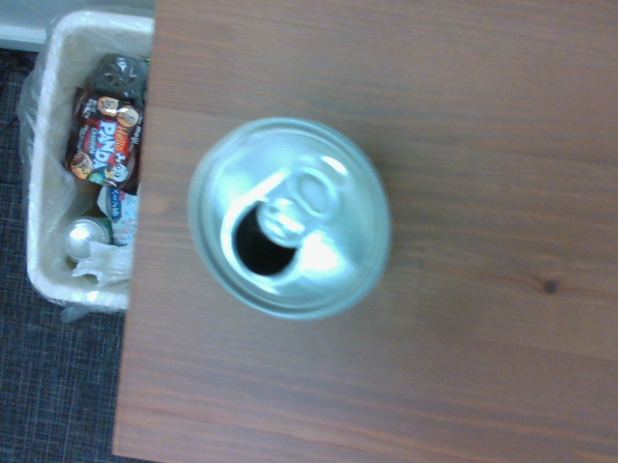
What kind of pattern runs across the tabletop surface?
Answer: Wood grain
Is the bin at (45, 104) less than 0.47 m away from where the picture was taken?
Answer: No.
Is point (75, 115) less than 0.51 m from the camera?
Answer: No.
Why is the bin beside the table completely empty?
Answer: It isn't empty; it has trash in it.
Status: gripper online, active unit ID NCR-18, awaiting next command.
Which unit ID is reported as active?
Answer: NCR-18
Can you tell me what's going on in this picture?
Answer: An opened metal can stands on a brown table, seen from above, with a white bin of trash on the floor beside it.
